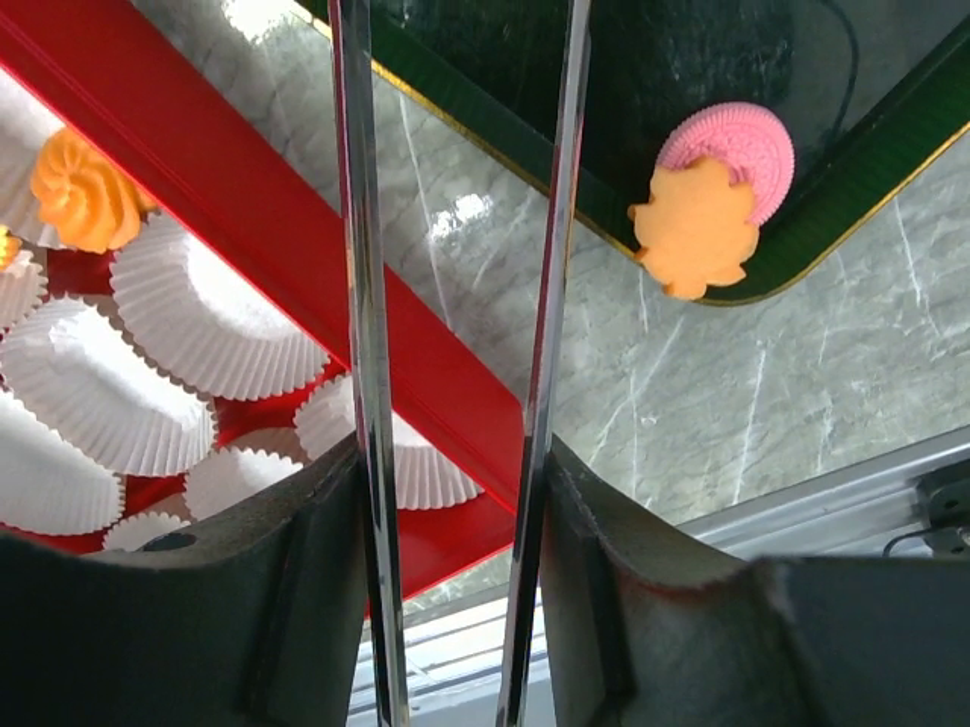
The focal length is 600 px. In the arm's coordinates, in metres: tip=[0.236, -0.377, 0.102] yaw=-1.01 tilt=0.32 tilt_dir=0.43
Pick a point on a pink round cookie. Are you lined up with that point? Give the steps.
Pink round cookie: at (743, 144)
Spot straight below the gripper: (459, 286)
Gap right in the image: about 0.090 m
Gap up in the image: about 0.055 m
Image right, in the arm's axes = (cos(yaw), sin(yaw)) = (cos(-1.01), sin(-1.01)) = (0.532, -0.847)
Image up, in the arm's axes = (-sin(yaw), cos(yaw)) = (0.847, 0.532)
Move = gap right * image right + gap up * image up = 0.090 * (0.532, -0.847) + 0.055 * (0.847, 0.532) = (0.094, -0.047) m
New position = tip + move = (0.236, -0.377) + (0.094, -0.047) = (0.330, -0.424) m
Length of the move = sqrt(0.094^2 + (-0.047)^2) = 0.105 m
Lined up (within 0.02 m)? 0.105 >= 0.02, so no
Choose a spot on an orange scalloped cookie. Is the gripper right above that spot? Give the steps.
Orange scalloped cookie: at (696, 227)
Spot straight below the gripper: (459, 286)
Gap right in the image: about 0.074 m
Gap up in the image: about 0.033 m
Image right, in the arm's axes = (cos(yaw), sin(yaw)) = (cos(-1.01), sin(-1.01)) = (0.532, -0.847)
Image up, in the arm's axes = (-sin(yaw), cos(yaw)) = (0.847, 0.532)
Move = gap right * image right + gap up * image up = 0.074 * (0.532, -0.847) + 0.033 * (0.847, 0.532) = (0.067, -0.045) m
New position = tip + move = (0.236, -0.377) + (0.067, -0.045) = (0.303, -0.422) m
Length of the move = sqrt(0.067^2 + (-0.045)^2) = 0.081 m
Lined up (within 0.02 m)? 0.081 >= 0.02, so no
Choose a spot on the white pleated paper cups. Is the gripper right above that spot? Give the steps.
White pleated paper cups: at (91, 400)
Spot straight below the gripper: (459, 286)
Gap right in the image: about -0.149 m
Gap up in the image: about -0.046 m
Image right, in the arm's axes = (cos(yaw), sin(yaw)) = (cos(-1.01), sin(-1.01)) = (0.532, -0.847)
Image up, in the arm's axes = (-sin(yaw), cos(yaw)) = (0.847, 0.532)
Move = gap right * image right + gap up * image up = -0.149 * (0.532, -0.847) + (-0.046) * (0.847, 0.532) = (-0.118, 0.102) m
New position = tip + move = (0.236, -0.377) + (-0.118, 0.102) = (0.118, -0.275) m
Length of the move = sqrt((-0.118)^2 + 0.102^2) = 0.156 m
Lined up (within 0.02 m)? 0.156 >= 0.02, so no
